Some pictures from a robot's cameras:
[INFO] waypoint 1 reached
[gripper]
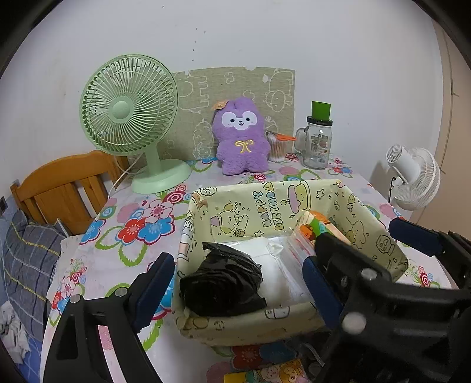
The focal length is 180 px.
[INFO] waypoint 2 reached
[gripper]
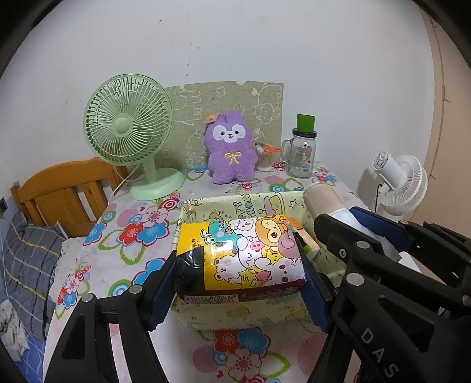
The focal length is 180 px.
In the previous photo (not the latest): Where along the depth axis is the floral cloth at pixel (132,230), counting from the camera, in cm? 30.0
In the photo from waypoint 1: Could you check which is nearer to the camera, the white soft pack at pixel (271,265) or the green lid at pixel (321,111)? white soft pack
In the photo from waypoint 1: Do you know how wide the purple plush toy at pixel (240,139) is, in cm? 12.6
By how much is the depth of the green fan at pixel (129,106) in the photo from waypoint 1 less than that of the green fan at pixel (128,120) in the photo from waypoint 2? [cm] 3.8
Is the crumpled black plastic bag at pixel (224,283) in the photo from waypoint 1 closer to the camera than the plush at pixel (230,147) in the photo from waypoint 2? yes
